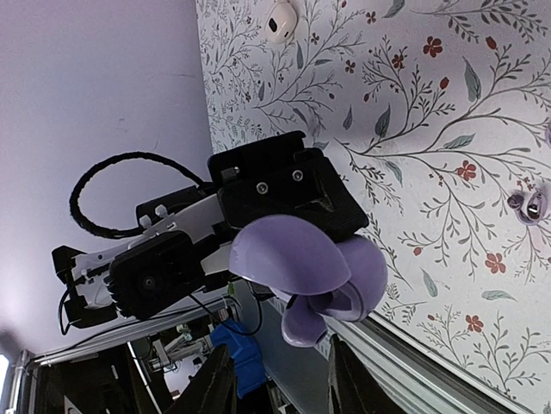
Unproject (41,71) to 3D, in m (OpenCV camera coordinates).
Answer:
(-0.549, -0.312, 0.482)

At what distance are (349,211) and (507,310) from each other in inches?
7.10

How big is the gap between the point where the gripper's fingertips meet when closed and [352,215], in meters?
0.058

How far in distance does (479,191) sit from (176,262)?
20.8 centimetres

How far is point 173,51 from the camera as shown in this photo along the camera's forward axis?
2.092 feet

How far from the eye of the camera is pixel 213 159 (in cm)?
17.2

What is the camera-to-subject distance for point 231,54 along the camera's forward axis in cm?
47.1

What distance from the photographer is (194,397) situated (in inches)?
2.40

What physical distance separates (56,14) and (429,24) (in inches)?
30.18

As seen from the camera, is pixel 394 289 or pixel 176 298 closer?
pixel 176 298

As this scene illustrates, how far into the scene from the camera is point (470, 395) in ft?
0.685

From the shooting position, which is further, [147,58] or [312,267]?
[147,58]

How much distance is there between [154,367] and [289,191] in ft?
3.322

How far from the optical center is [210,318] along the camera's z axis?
1.420 m

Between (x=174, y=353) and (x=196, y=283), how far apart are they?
1.237 m

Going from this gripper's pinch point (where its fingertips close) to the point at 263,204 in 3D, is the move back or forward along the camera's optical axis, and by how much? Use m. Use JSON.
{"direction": "forward", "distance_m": 0.042}

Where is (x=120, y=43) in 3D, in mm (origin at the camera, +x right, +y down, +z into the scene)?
(-376, -388, 565)

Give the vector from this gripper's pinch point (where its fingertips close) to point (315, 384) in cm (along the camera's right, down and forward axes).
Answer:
(7.9, 32.0, 43.7)

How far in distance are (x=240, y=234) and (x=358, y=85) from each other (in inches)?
8.68

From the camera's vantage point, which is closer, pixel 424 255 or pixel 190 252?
pixel 190 252

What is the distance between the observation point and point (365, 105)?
255 millimetres

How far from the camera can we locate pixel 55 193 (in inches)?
22.67

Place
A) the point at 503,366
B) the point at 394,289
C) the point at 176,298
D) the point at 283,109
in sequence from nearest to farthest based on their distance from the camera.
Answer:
the point at 176,298
the point at 503,366
the point at 394,289
the point at 283,109

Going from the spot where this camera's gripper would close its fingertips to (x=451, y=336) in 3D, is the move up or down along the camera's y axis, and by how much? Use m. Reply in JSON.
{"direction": "down", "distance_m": 0.072}

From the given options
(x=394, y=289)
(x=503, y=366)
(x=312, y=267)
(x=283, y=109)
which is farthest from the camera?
(x=283, y=109)

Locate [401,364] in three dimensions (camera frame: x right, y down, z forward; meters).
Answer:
(0.148, 0.188, 0.291)

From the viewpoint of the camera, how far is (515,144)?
145 mm
